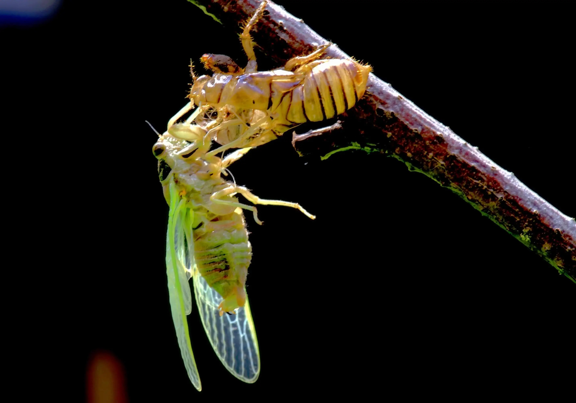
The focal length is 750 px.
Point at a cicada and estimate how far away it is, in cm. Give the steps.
Location: (207, 248)
Endpoints: (189, 126), (237, 377)
Apparent size = sqrt((237 - 189)^2 + (377 - 126)^2) = 256 px
Actual size ≈ 3.6 cm
Depth = focal length * actual size / apparent size = 750 * 3.6 / 256 = 10.5 cm
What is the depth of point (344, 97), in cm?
8.6
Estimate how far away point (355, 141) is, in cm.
9.6
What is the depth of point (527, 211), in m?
0.092
